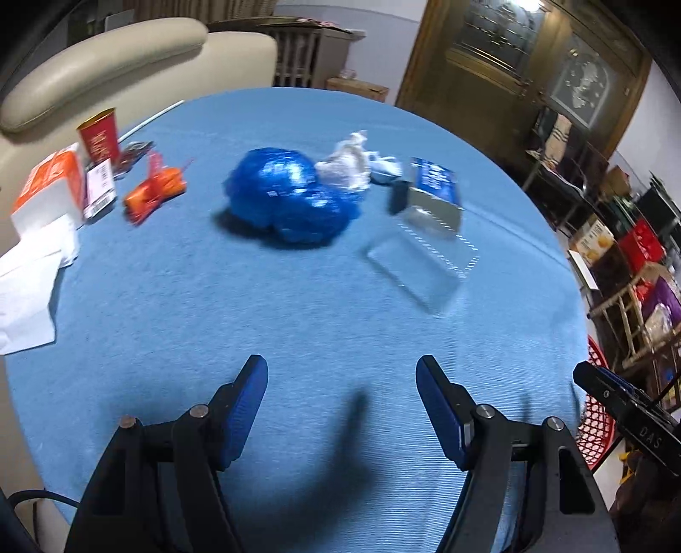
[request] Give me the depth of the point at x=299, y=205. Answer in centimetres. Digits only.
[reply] 17.3
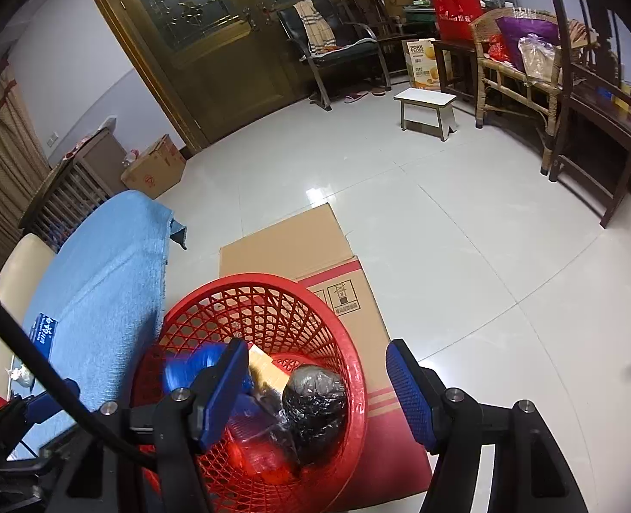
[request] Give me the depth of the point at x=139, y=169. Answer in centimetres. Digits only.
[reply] 175.4
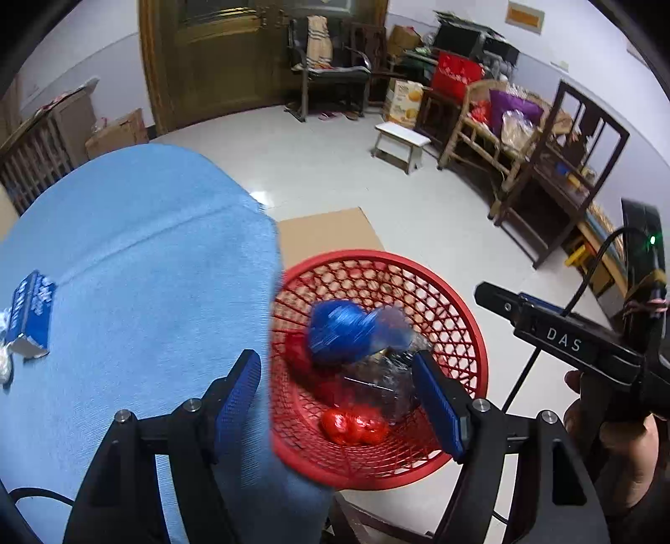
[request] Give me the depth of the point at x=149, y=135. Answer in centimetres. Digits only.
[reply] 160.0
